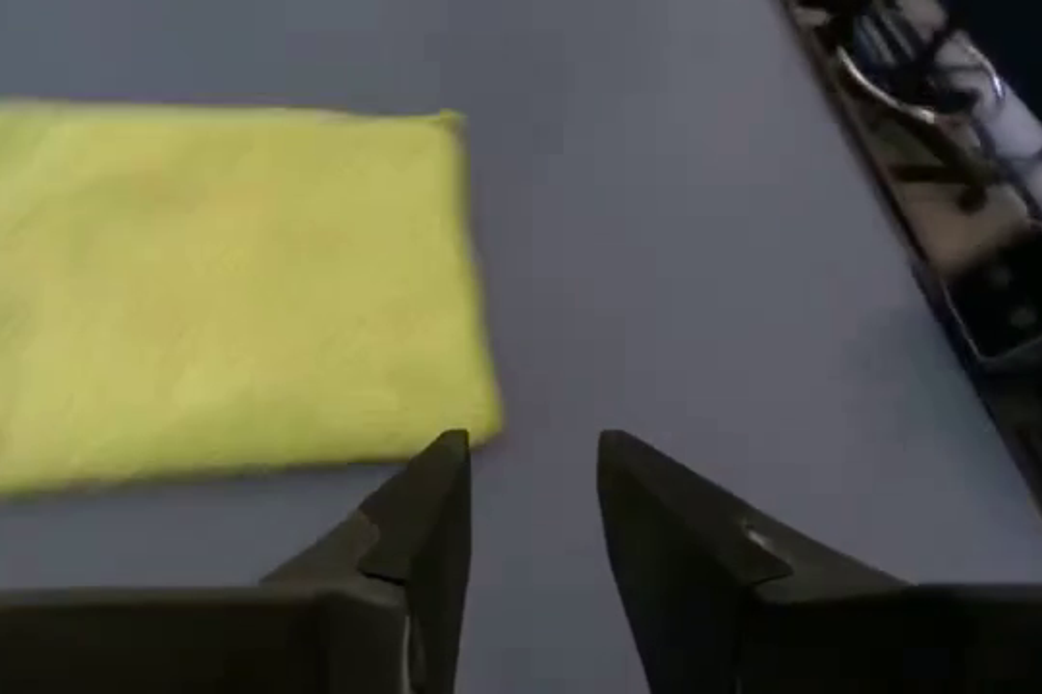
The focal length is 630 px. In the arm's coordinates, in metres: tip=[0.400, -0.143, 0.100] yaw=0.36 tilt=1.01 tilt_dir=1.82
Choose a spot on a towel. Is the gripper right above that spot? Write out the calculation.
Towel: at (168, 290)
Going straight down, the gripper lands at: (462, 597)
Error right in the picture ≈ -0.104 m
Error up in the picture ≈ 0.094 m
Picture right, in the arm's axes = (cos(yaw), sin(yaw)) = (cos(0.36), sin(0.36)) = (0.936, 0.352)
Picture up, in the arm's axes = (-sin(yaw), cos(yaw)) = (-0.352, 0.936)
Move = error right * picture right + error up * picture up = -0.104 * (0.936, 0.352) + 0.094 * (-0.352, 0.936) = (-0.130, 0.051) m
Goal = tip + move = (0.400, -0.143) + (-0.130, 0.051) = (0.270, -0.092) m
Distance to move = sqrt((-0.130)^2 + 0.051^2) = 0.140 m
Lined up (within 0.02 m)? 0.140 >= 0.02, so no
